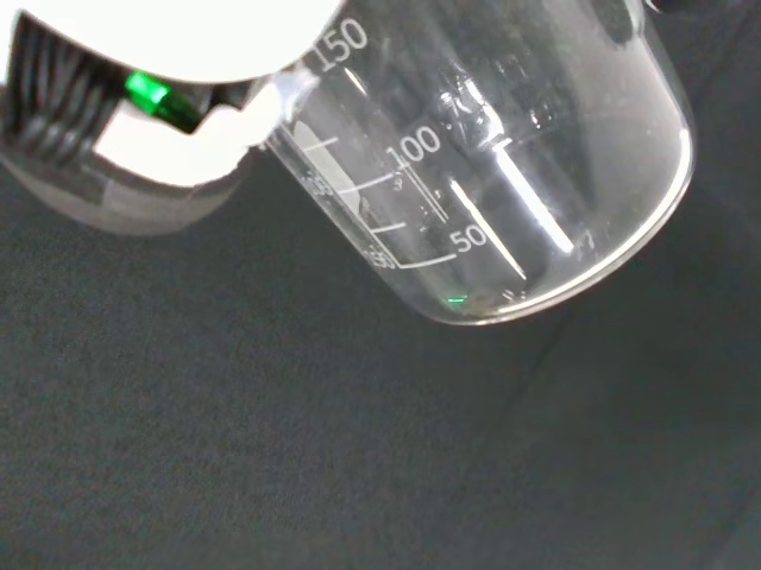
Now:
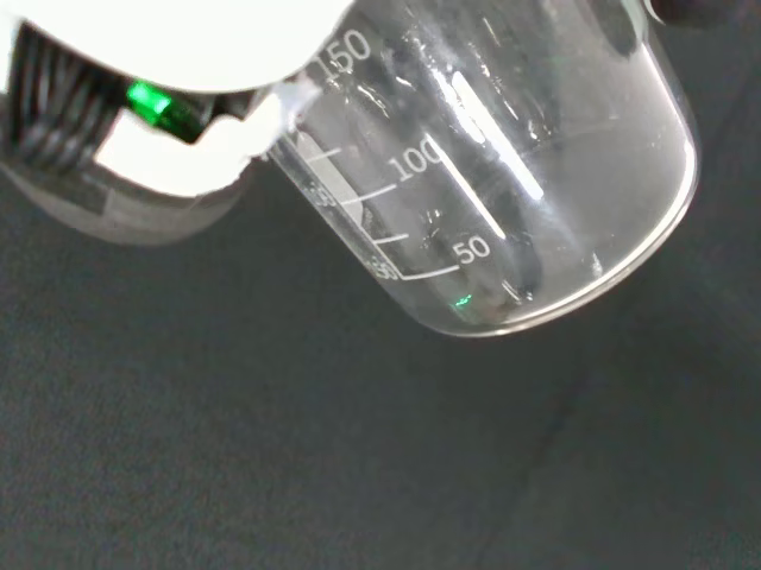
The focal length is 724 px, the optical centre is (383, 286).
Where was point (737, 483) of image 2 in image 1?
[725, 384]
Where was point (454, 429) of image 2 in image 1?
[456, 343]
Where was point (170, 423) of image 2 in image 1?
[175, 345]
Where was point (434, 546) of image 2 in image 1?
[433, 451]
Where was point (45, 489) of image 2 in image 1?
[53, 412]
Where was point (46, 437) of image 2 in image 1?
[51, 363]
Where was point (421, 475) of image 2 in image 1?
[422, 387]
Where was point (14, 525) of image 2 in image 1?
[25, 446]
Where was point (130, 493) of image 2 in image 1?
[138, 412]
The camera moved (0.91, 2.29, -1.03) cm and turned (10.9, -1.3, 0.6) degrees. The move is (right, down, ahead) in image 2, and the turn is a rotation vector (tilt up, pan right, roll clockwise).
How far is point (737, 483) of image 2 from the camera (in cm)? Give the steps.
Match in image 1: (725, 384)
Lens distortion: small
Corrected for the turn = (725, 384) rotated by (-10.9, 1.3, -0.6) degrees = (763, 528)
Parallax in y = 528 − 483 = 45 px
Pixels from centre = 528 − 286 = 242 px
Depth = (focal length × move down − pixels from centre × move ahead) / parallax = (724 × 2.29 − 242 × (-1.03)) / 45 = (1657.96 − (-249.26)) / 45 = 1907.22 / 45 = 42.4 cm
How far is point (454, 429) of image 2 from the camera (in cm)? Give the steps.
Match in image 1: (456, 343)
Lens distortion: small
Corrected for the turn = (456, 343) rotated by (-10.9, 1.3, -0.6) degrees = (477, 485)
Parallax in y = 485 − 429 = 56 px
Pixels from centre = 485 − 286 = 199 px
Depth = (focal length × move down − pixels from centre × move ahead) / parallax = (724 × 2.29 − 199 × (-1.03)) / 56 = (1657.96 − (-204.97)) / 56 = 1862.93 / 56 = 33.3 cm
